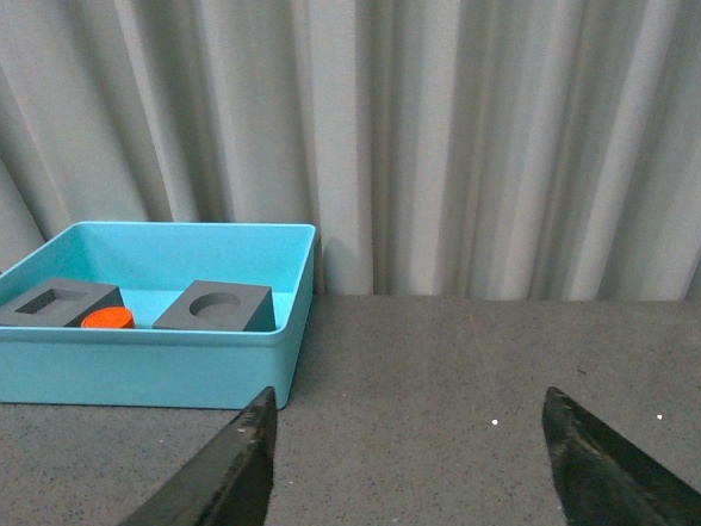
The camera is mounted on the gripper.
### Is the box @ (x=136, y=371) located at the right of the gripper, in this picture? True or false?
False

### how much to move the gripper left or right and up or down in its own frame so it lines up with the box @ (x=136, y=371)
Left 21.9 centimetres / down 21.5 centimetres

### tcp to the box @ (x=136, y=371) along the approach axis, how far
26.7 centimetres

